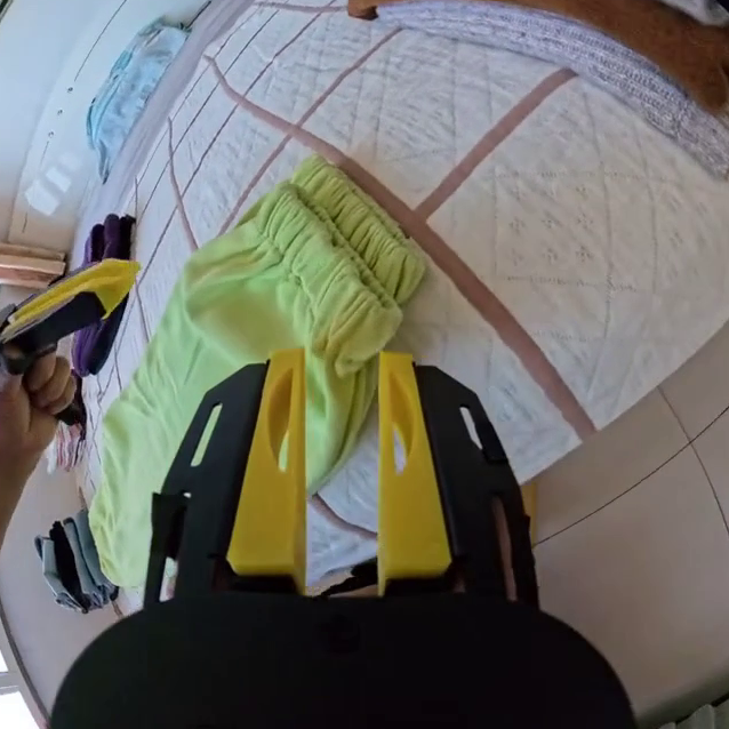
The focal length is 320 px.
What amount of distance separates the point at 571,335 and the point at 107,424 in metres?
0.548

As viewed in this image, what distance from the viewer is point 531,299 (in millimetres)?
126

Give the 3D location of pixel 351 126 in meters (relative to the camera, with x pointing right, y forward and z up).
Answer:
(-0.007, 0.185, 0.162)

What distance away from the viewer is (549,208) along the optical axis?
119 millimetres

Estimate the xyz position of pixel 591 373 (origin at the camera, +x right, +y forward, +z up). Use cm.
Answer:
(9.9, 12.1, -0.1)

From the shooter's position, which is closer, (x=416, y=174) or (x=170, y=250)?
(x=416, y=174)

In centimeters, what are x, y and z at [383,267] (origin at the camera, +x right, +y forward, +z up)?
(0.9, 15.1, 4.6)

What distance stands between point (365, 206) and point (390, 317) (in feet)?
0.216

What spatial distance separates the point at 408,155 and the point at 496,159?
0.050m

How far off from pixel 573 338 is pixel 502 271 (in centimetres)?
4.2

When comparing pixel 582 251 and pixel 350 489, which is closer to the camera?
pixel 582 251

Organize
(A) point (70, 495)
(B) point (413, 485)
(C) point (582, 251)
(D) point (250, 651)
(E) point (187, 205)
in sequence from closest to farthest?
(D) point (250, 651) → (B) point (413, 485) → (C) point (582, 251) → (E) point (187, 205) → (A) point (70, 495)

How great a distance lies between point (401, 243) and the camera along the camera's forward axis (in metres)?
0.154

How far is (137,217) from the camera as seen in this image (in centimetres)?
46.2

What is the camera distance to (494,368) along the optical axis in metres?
0.137

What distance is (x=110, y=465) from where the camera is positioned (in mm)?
405

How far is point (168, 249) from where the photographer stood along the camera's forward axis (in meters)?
0.341

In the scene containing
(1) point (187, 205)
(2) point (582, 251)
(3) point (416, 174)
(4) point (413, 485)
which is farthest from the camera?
(1) point (187, 205)

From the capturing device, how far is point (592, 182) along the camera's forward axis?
10.7 centimetres

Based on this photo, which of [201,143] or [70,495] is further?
[70,495]

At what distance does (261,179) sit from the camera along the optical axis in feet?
0.774

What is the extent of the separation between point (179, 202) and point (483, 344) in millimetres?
401

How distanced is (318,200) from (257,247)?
0.046m
